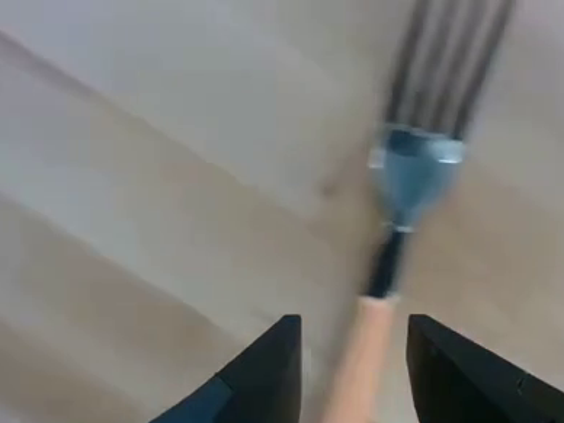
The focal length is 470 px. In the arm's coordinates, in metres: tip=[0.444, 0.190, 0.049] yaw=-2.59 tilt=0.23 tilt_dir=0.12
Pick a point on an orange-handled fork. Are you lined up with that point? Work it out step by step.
Orange-handled fork: at (369, 342)
Spot straight below the gripper: (382, 284)
Offset right in the picture ~ -0.003 m
Offset up in the picture ~ -0.020 m
Picture right, in the arm's axes = (cos(yaw), sin(yaw)) = (cos(-2.59), sin(-2.59)) = (-0.852, -0.524)
Picture up, in the arm's axes = (-sin(yaw), cos(yaw)) = (0.524, -0.852)
Move = offset right * picture right + offset up * picture up = -0.003 * (-0.852, -0.524) + (-0.020) * (0.524, -0.852) = (-0.008, 0.019) m
Goal = tip + move = (0.444, 0.190) + (-0.008, 0.019) = (0.436, 0.209) m
Distance to move = sqrt((-0.008)**2 + 0.019**2) = 0.021 m
Lined up (within 0.02 m)? 0.021 >= 0.02, so no
